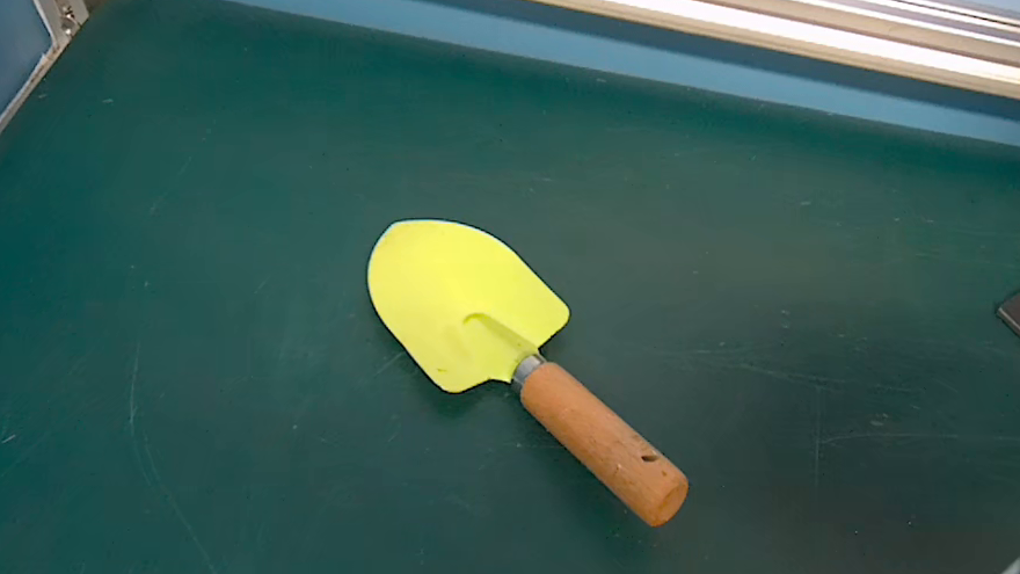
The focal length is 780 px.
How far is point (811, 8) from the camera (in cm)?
40.1
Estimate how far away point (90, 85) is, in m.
0.408
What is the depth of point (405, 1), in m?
0.456
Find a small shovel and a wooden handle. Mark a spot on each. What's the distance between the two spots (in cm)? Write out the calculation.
Small shovel: at (473, 314), depth ≈ 35.1 cm
Wooden handle: at (581, 420), depth ≈ 30.8 cm
Difference in the image plane ≈ 6.3 cm
Depth difference = 35.1 − 30.8 = 4.3 cm
Total distance = √(difference in the image plane² + depth difference²) = √(6.3² + 4.3²) = 7.6 cm
